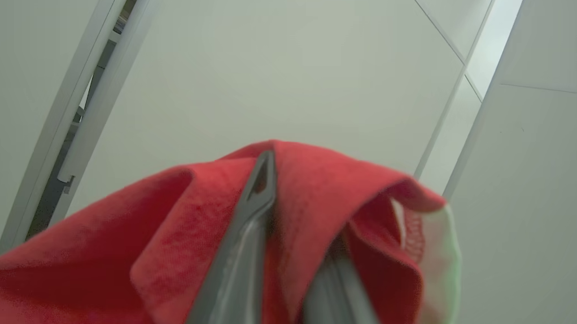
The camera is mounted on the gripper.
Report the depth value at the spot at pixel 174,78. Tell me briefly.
Measured from the camera, the spot at pixel 174,78 is 496mm away.

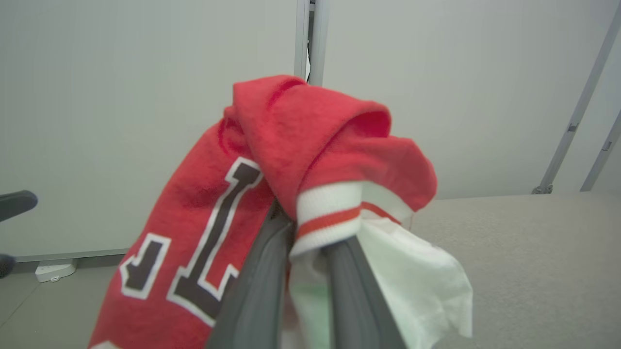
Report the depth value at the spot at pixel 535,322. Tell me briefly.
Measured from the camera, the spot at pixel 535,322 is 237mm away.

